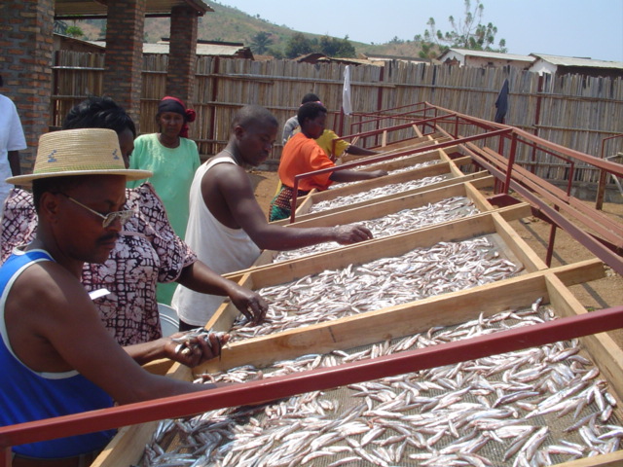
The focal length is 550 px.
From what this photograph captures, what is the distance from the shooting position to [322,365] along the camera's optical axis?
254 centimetres

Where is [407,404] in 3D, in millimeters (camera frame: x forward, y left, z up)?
(2115, -366, -652)

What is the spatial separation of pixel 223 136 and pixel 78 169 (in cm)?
1604

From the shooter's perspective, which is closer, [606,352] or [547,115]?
[606,352]

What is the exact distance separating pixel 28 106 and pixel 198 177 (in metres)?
6.34

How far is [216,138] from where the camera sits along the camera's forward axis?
1744cm

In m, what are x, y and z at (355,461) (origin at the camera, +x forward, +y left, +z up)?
(1.86, -0.15, -0.77)

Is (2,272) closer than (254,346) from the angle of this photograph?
Yes

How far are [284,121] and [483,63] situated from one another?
2532 centimetres

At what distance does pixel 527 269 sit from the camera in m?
3.20

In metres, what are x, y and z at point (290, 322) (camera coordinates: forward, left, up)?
(3.05, 0.12, -0.49)

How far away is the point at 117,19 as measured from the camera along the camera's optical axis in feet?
39.0

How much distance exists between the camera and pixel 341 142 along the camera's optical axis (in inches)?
315

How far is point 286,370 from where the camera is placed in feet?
8.35

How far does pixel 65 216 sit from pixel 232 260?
2090 millimetres

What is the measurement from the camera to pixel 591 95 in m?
16.7

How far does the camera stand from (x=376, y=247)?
3.91 m

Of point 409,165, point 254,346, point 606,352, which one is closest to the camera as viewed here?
point 606,352

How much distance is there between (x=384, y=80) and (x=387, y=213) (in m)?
12.7

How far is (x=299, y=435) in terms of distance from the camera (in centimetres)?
201

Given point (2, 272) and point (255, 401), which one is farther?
point (2, 272)

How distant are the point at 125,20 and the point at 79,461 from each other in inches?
461

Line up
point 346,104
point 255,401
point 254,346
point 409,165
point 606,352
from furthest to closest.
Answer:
1. point 346,104
2. point 409,165
3. point 254,346
4. point 606,352
5. point 255,401
